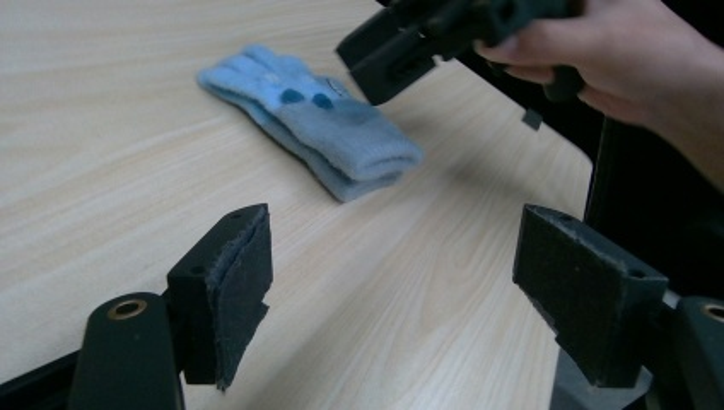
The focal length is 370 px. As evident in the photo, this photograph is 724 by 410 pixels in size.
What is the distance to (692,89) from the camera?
188mm

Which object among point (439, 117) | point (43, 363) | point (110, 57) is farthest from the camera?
point (439, 117)

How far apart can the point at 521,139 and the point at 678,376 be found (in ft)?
1.136

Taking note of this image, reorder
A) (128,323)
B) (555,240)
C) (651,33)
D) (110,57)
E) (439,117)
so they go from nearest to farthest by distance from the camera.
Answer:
(128,323) → (555,240) → (651,33) → (110,57) → (439,117)

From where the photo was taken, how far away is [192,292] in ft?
0.215

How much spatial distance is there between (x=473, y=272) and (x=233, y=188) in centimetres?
14.0

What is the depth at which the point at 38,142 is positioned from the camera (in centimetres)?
15.5

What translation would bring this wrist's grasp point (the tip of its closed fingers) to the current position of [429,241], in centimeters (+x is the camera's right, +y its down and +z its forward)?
(3.0, 1.4, 10.3)

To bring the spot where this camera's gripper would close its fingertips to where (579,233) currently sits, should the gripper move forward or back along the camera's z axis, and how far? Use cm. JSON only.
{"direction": "back", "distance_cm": 3.3}

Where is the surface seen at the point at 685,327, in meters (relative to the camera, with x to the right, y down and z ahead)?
(0.053, 0.020, 0.060)

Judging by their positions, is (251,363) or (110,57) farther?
(110,57)

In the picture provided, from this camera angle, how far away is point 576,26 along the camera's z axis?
0.181m

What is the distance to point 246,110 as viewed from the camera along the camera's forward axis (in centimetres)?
21.7

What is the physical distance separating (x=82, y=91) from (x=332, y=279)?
15.4 cm

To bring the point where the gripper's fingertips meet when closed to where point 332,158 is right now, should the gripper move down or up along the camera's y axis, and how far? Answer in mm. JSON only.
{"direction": "up", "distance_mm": 33}

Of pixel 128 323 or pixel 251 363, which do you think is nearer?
pixel 128 323

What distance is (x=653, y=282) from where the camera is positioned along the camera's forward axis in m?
0.066

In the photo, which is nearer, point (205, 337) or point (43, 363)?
point (205, 337)

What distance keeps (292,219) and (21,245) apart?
0.102 m

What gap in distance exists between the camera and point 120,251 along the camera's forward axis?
0.140 metres

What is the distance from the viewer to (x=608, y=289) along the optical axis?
2.73 inches

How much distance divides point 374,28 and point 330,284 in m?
0.145

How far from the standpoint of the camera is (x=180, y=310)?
6.7cm

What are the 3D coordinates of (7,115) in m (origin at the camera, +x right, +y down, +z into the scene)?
(-0.151, -0.038, 0.157)

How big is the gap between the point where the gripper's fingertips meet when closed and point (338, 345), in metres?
0.066

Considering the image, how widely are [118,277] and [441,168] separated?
0.690ft

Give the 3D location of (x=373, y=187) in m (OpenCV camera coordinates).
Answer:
(0.006, -0.011, 0.219)
